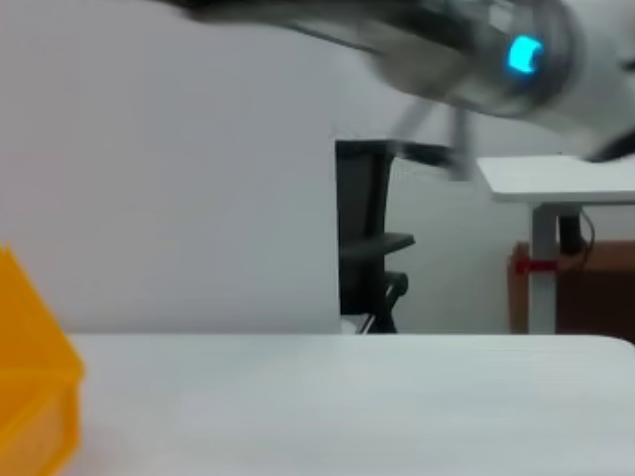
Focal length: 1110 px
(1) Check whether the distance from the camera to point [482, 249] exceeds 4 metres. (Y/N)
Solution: N
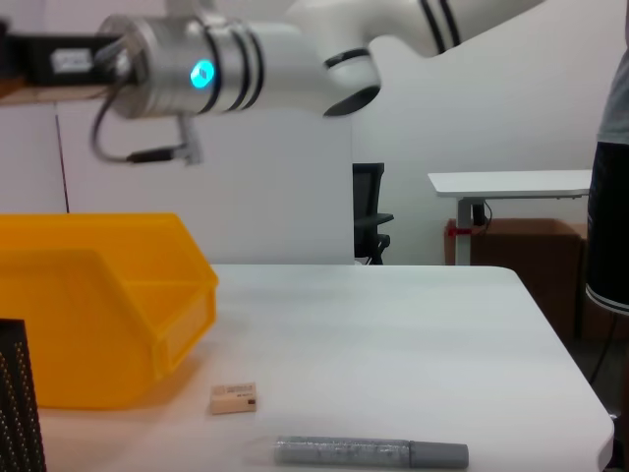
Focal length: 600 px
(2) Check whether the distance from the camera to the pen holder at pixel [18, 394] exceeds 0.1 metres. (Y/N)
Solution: Y
